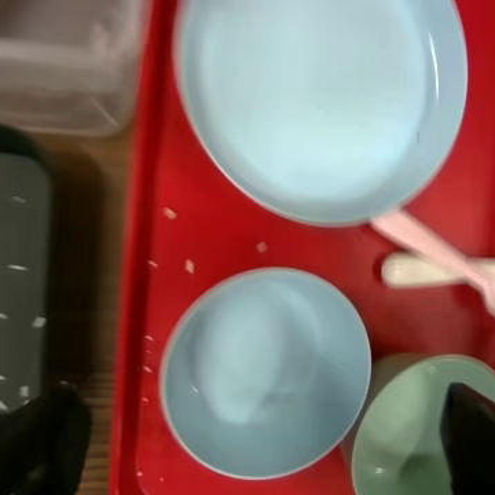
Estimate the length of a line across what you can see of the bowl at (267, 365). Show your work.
Real span ≈ 12.0 cm
Edge pixels: (168, 344), (363, 403)
Span in the image = √((363 - 168)² + (403 - 344)²) = 204 px
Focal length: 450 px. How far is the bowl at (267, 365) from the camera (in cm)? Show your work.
Depth = focal length · real span / span in the image = 450 · 12.0 / 204 = 26.5 cm
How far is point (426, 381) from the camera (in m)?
0.32
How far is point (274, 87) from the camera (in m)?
0.27
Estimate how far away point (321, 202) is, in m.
0.28
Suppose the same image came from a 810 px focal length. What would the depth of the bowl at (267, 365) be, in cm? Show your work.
Depth = focal length · real span / span in the image = 810 · 12.0 / 204 = 47.6 cm
